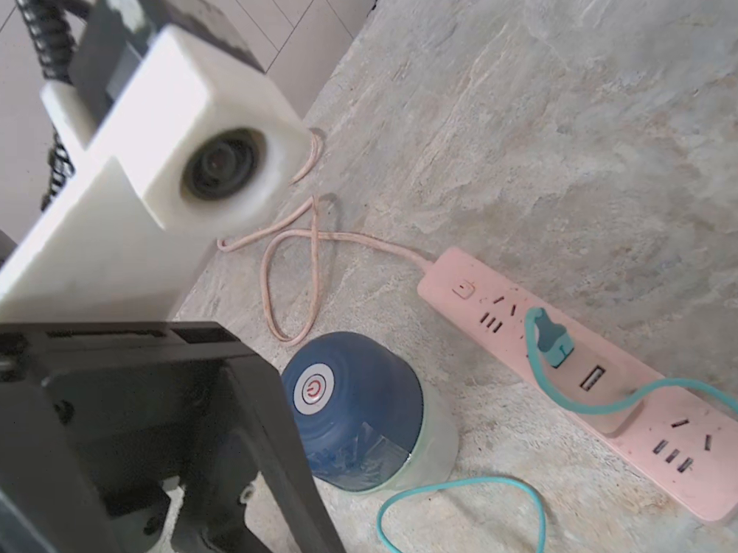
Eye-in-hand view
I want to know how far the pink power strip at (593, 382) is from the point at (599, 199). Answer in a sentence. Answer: In the real scene, the pink power strip at (593, 382) and the point at (599, 199) are separated by 0.176 meters, point to point.
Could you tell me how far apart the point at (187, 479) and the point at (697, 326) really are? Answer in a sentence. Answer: From the point at (187, 479) to the point at (697, 326) it is 0.289 meters.
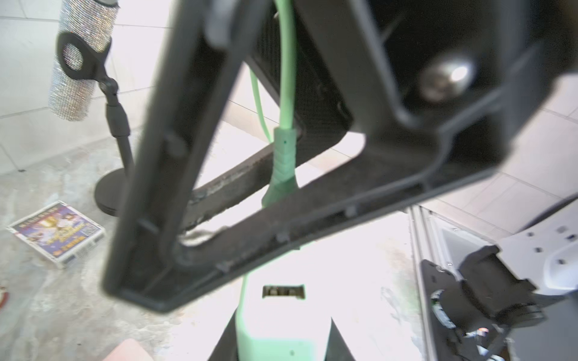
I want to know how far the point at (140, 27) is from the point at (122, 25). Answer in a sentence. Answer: In the real scene, the point at (140, 27) and the point at (122, 25) are separated by 0.038 meters, point to point.
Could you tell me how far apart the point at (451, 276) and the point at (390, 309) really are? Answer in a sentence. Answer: From the point at (451, 276) to the point at (390, 309) it is 0.182 meters.
